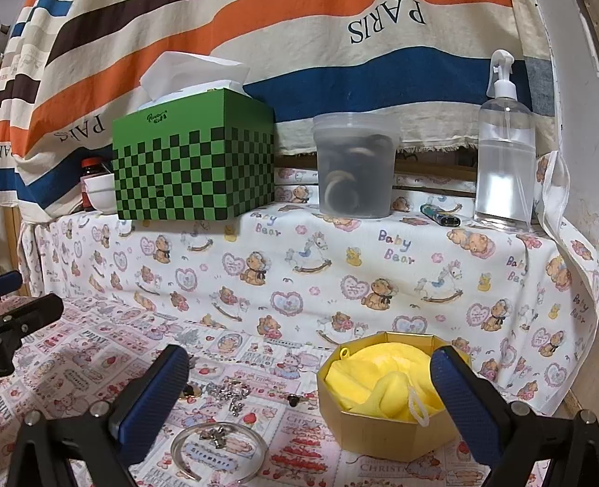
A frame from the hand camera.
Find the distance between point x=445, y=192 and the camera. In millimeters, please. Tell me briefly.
In this image, the depth of point x=445, y=192 is roughly 326 mm.
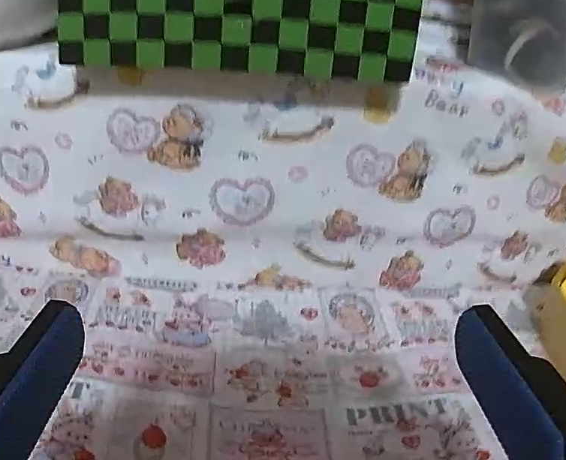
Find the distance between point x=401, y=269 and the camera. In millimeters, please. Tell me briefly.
In this image, the depth of point x=401, y=269 is roughly 296 mm.
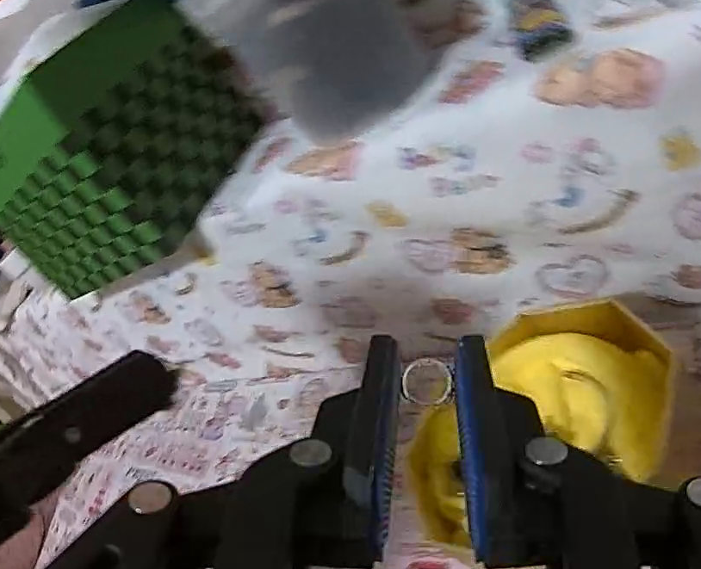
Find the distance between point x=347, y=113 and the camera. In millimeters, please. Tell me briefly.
In this image, the depth of point x=347, y=113 is roughly 234 mm.
